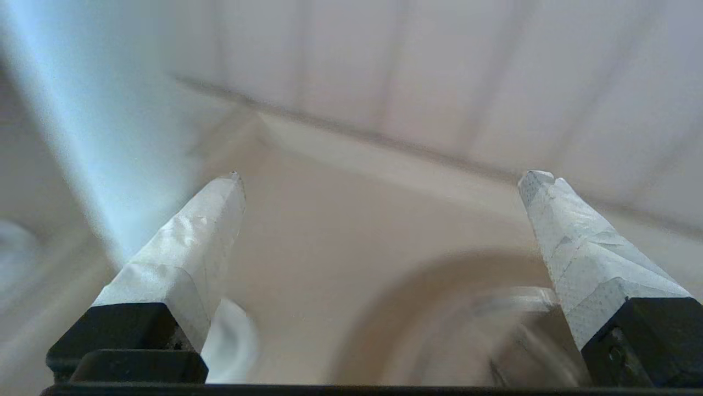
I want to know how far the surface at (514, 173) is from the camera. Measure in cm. Around 33.2 centimeters.
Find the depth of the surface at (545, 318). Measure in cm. It's roughly 26.0 centimeters from the lens.
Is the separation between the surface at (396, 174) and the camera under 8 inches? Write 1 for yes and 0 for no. 0
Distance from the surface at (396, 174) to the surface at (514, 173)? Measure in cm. Around 11.0 centimeters, point to point.
